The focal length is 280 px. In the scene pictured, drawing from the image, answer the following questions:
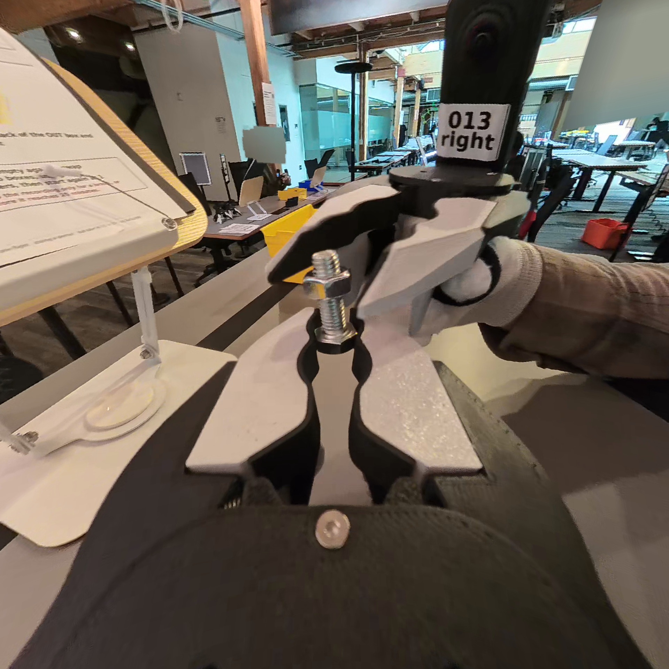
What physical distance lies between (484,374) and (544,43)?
740.1cm

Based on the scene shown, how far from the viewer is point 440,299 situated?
16.0 cm

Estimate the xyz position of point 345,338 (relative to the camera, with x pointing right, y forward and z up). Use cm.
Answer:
(0.4, 11.0, -0.2)

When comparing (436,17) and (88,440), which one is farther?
(436,17)

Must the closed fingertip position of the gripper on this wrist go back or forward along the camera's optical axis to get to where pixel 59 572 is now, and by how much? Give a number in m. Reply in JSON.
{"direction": "forward", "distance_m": 0.053}

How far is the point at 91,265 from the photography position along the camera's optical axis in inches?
8.28

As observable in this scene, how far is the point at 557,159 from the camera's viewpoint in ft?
13.652

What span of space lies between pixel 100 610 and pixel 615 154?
7718 mm

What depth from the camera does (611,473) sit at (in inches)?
9.20

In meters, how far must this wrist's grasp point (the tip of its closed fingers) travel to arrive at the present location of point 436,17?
7.394

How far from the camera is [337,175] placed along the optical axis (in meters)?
4.736

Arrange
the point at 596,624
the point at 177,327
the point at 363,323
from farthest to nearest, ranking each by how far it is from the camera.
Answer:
the point at 177,327
the point at 363,323
the point at 596,624

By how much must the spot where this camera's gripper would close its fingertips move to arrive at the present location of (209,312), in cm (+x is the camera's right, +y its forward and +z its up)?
(-21.3, 33.5, 2.7)

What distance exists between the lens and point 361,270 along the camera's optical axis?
16.6 cm

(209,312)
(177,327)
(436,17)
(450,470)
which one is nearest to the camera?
(450,470)

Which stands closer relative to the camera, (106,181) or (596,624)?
(596,624)

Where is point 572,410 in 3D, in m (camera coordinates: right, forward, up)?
(0.242, 0.285, -0.077)

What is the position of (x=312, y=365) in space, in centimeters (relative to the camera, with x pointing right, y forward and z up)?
(-0.8, 10.6, -1.2)

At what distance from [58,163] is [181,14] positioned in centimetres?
562.5

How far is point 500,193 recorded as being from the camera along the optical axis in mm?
147

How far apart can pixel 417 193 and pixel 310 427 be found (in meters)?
0.148

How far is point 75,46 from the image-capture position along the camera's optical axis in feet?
16.403

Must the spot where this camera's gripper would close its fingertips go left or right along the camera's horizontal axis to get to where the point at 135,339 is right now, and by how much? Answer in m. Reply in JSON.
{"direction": "left", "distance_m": 0.302}

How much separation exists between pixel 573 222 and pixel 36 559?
5997 millimetres

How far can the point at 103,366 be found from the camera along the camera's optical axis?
0.374 meters

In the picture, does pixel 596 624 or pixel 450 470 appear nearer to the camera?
pixel 596 624

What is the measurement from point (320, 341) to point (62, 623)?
8.7 centimetres
